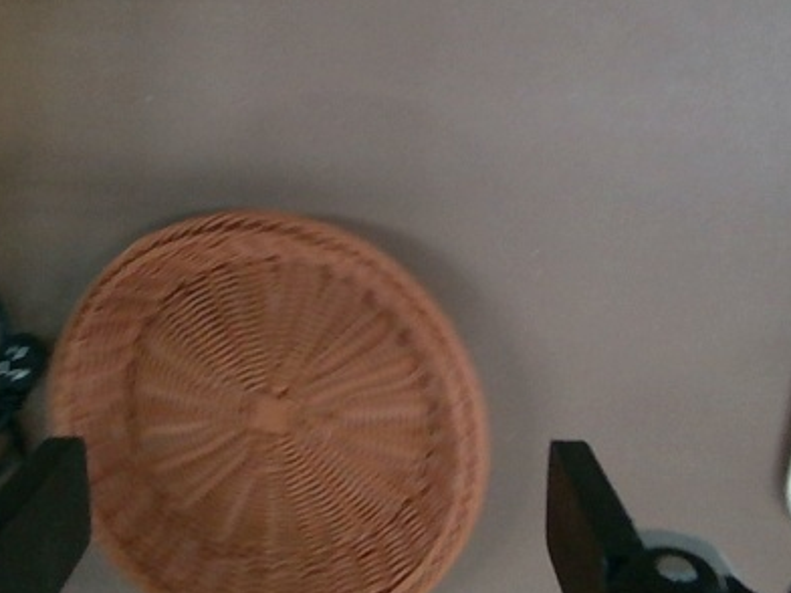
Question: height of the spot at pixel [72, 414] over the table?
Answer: 1.9 in

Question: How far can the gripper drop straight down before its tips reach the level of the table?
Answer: 14.3 in

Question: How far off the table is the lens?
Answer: 20.3 in

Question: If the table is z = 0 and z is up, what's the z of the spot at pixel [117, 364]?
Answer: 0.9 in

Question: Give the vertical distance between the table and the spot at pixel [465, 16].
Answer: 0.0 in

